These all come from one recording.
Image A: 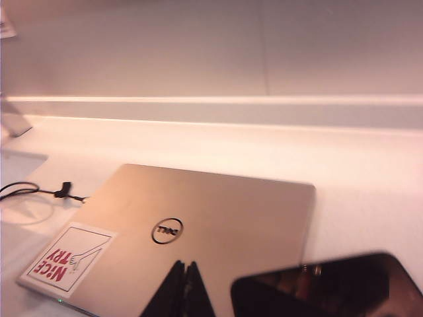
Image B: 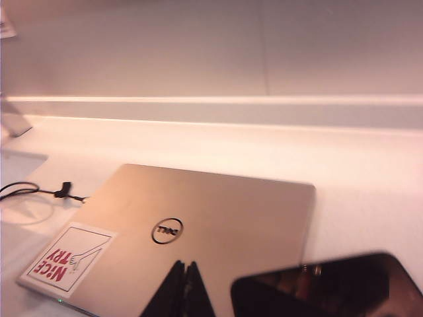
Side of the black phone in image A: right.
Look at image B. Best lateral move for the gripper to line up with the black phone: right.
